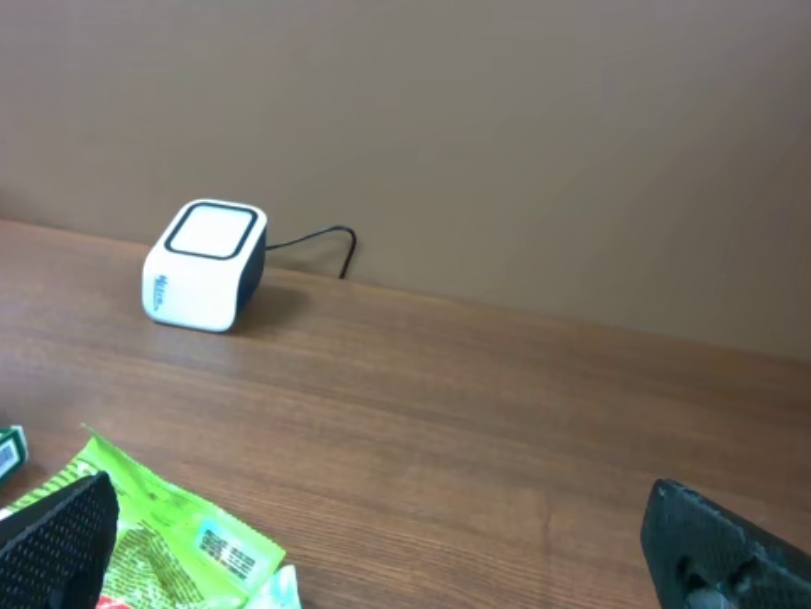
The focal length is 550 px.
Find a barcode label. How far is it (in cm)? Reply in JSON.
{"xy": [237, 560], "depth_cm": 26.1}
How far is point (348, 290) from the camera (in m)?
0.62
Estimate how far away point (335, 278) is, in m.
0.65
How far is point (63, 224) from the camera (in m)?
0.68
